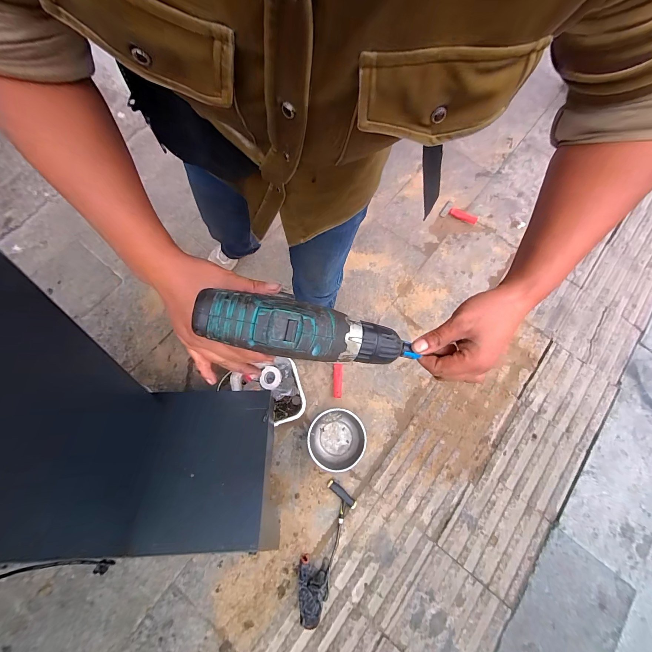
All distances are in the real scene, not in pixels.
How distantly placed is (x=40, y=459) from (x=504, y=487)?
132.4 cm

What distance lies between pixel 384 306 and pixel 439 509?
77.1cm

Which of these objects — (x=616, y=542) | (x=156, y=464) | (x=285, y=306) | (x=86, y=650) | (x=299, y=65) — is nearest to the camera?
(x=299, y=65)

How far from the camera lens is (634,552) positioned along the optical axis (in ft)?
3.523

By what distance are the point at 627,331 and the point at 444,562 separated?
1.190 m

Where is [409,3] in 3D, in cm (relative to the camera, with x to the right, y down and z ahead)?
(4.3, -16.7, 15.2)

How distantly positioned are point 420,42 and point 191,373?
116.1cm

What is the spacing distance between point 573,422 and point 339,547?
995 millimetres

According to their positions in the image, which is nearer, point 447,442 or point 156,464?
point 156,464

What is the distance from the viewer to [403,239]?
1.318 m

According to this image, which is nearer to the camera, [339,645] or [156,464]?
[156,464]

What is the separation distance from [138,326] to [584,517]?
1838mm

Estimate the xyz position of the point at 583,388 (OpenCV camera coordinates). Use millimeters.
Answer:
(1013, 247, 1154)

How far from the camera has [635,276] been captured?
130.9 centimetres

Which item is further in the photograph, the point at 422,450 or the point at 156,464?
the point at 422,450

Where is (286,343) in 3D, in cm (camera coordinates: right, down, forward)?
(-3.3, 1.4, 24.5)

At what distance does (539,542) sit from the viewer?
41.14 inches

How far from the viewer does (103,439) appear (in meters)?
0.611

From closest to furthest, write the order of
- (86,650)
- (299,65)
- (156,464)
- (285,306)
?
(299,65), (285,306), (156,464), (86,650)

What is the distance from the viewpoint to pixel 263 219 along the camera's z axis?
51.7 centimetres

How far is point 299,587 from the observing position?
966 mm

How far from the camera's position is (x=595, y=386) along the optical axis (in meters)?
1.159

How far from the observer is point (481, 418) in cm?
111.0
